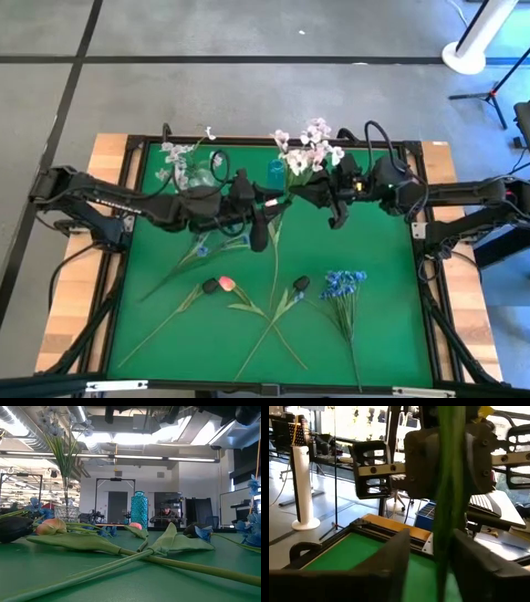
The camera is separated from the green stem at pixel (449, 488) by 10 centimetres.
The camera is separated from pixel (399, 444) by 104 centimetres.
The camera is separated from pixel (301, 518) by 245 centimetres.
The camera is separated from pixel (314, 487) by 372 centimetres.
The camera is separated from pixel (439, 509) by 10 centimetres.
The camera is separated from pixel (340, 510) by 292 centimetres.
The distance between the lens and pixel (475, 420) is 16 centimetres.
